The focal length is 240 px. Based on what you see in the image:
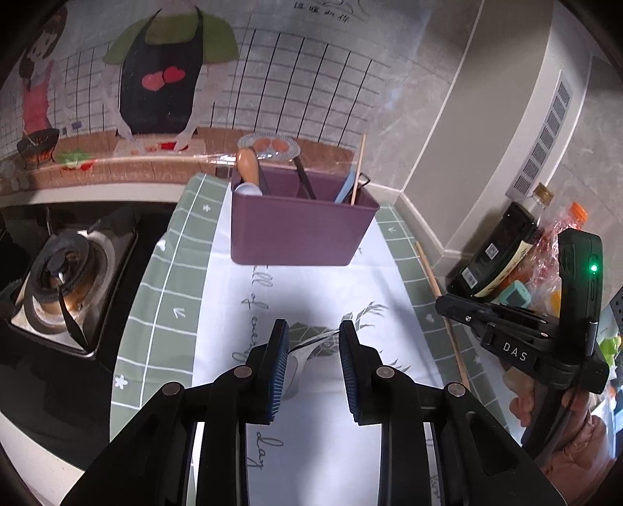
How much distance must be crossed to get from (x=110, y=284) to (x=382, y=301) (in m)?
0.37

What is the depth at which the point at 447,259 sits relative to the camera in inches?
15.57

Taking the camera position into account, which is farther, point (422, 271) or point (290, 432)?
point (422, 271)

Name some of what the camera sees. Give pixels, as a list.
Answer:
- metal utensil (307, 346)

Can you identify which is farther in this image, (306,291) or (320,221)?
(306,291)

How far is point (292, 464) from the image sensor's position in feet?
0.53

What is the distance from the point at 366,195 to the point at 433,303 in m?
0.20

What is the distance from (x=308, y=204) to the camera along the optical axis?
269 millimetres

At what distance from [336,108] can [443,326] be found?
415 millimetres

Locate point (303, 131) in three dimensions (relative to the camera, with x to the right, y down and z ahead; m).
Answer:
(-0.017, -0.242, 0.395)

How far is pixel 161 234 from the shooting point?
30.1 cm

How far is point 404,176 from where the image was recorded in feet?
1.63

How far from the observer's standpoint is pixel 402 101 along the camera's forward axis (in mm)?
363

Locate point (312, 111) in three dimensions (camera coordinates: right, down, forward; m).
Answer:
(0.001, -0.272, 0.367)

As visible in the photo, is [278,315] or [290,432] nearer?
[290,432]

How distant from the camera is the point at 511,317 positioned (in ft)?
0.55

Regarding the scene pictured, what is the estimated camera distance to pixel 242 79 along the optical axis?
30.1 centimetres

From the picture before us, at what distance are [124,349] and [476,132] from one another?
23.14 inches
